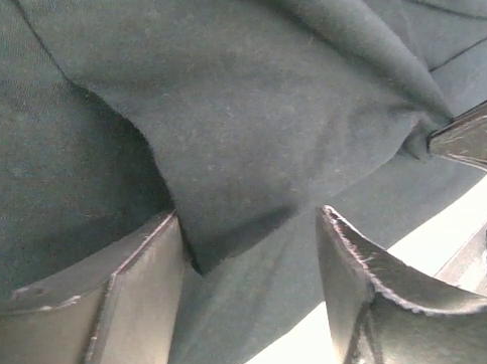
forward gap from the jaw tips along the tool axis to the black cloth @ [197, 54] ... 5.0 cm.
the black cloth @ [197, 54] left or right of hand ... Left.
